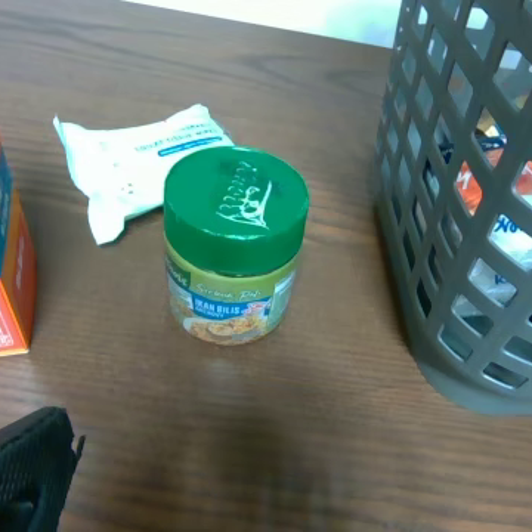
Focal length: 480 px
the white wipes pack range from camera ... 0.288 metres
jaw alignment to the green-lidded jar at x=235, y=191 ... left by 0.031 metres, then up by 0.008 metres
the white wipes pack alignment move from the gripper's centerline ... left by 0.112 metres, then up by 0.003 metres
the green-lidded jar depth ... 0.215 metres
